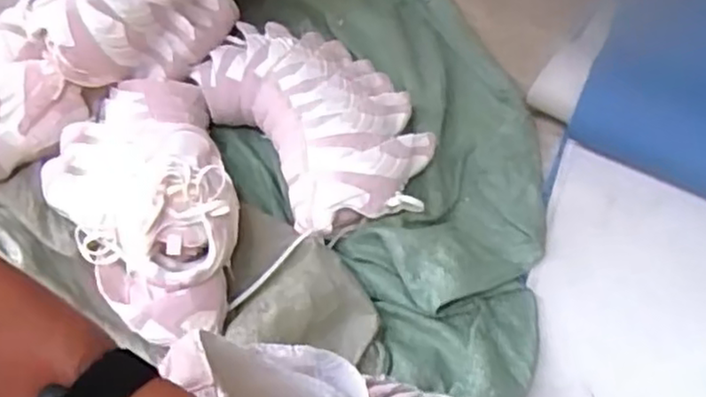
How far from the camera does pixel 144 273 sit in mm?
792

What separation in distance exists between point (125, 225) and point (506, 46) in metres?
0.679

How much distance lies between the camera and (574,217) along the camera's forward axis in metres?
0.927

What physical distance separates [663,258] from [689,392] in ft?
0.560

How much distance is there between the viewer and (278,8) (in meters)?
1.268

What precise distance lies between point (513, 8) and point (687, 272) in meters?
0.544

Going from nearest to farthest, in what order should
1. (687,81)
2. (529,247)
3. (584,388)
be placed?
(584,388) < (529,247) < (687,81)

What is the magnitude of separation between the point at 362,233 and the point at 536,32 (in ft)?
1.699

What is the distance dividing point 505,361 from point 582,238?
22.2cm

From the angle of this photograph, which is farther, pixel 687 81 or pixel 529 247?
pixel 687 81

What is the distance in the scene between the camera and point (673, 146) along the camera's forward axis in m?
1.002

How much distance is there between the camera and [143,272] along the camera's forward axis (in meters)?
0.793

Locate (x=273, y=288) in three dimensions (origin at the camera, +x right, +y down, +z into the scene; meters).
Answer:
(-0.092, 0.105, 0.808)

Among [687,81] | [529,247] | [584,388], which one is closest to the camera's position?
[584,388]

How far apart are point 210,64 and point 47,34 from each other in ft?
0.723

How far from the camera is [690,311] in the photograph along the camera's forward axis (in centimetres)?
84.3

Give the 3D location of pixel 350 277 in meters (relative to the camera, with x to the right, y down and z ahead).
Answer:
(-0.003, 0.094, 0.822)

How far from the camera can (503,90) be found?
105.1 cm

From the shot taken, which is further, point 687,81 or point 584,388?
point 687,81

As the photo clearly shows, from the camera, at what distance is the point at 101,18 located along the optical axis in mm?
900

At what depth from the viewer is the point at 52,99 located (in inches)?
38.29

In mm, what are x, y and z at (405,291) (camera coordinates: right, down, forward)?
(64, 113, 838)
